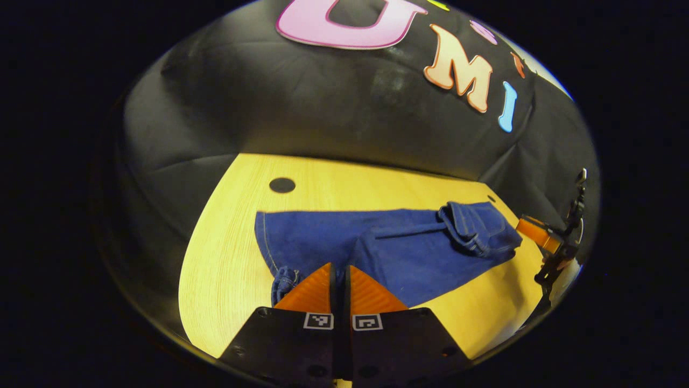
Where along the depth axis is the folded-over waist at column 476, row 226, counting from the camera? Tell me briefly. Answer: Maybe 30.3cm.
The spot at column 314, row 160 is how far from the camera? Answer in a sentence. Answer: It's about 44.3cm away.
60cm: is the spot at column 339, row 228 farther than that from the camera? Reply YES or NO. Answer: NO
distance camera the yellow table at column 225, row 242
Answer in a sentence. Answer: It's roughly 20.9cm from the lens.
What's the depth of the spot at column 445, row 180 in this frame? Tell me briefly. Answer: Estimated at 57.9cm.
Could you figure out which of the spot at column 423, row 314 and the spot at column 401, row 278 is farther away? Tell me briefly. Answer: Farther: the spot at column 401, row 278
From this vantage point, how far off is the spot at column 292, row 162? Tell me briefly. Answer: Somewhere near 41.7cm.
